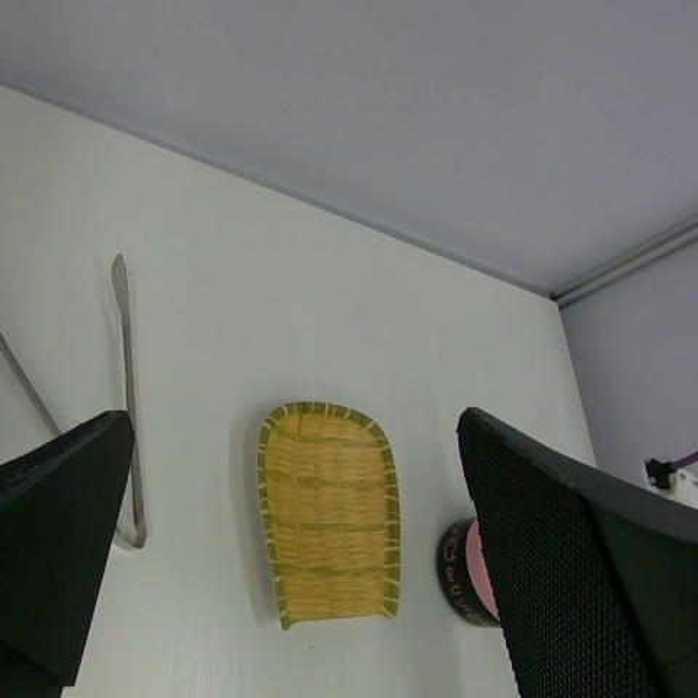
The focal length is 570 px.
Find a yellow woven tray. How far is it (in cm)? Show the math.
Position in the image: (326, 468)
Edges: (318, 403), (342, 617)
Span in the image = √((342 - 318)² + (617 - 403)²) = 215 px
True span ≈ 20.8 cm
Distance = focal length · true span / span in the image = 570 · 20.8 / 215 = 55.1 cm
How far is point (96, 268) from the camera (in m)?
0.568
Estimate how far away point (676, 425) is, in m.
0.828
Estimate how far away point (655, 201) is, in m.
0.814
